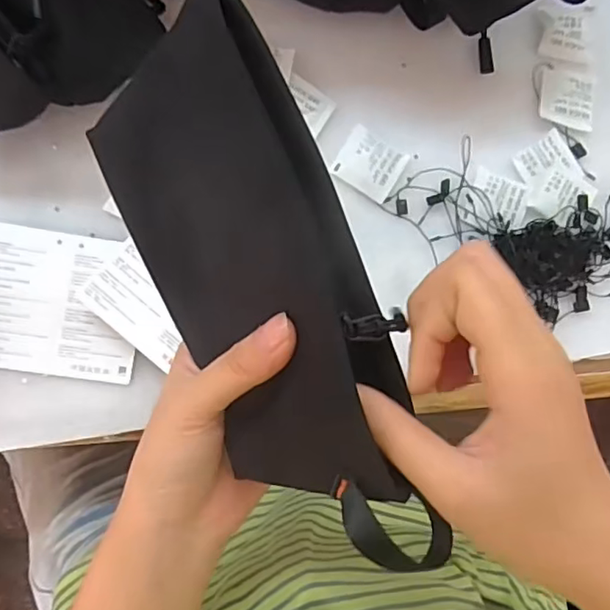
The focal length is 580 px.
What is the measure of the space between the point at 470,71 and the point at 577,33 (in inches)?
3.27

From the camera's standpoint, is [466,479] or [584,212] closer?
[466,479]

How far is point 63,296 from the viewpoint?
37.8cm

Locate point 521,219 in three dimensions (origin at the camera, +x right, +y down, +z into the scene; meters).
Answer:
(0.148, -0.058, 0.394)

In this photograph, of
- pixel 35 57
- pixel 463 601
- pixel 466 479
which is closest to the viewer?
pixel 466 479

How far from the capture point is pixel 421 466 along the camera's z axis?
19.8cm

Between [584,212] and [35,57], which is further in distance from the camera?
[584,212]

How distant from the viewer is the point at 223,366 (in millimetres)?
226

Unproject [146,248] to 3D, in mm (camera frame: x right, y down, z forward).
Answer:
(-64, -23, 243)

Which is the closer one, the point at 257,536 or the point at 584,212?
the point at 257,536

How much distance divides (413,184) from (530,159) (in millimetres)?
84

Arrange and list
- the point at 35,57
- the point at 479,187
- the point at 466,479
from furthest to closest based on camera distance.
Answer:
the point at 479,187, the point at 35,57, the point at 466,479

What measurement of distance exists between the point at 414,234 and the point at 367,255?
0.114 ft

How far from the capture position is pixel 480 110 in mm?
404

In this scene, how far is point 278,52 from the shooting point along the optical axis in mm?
394

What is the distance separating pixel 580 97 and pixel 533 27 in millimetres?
60

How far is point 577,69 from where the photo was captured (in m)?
0.407

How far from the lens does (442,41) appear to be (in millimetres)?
409

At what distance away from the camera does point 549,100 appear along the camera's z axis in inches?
15.85

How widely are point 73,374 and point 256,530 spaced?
0.490ft

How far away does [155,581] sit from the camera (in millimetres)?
251

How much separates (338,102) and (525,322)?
254 millimetres

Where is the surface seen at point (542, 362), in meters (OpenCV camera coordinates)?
(0.078, 0.019, 0.187)
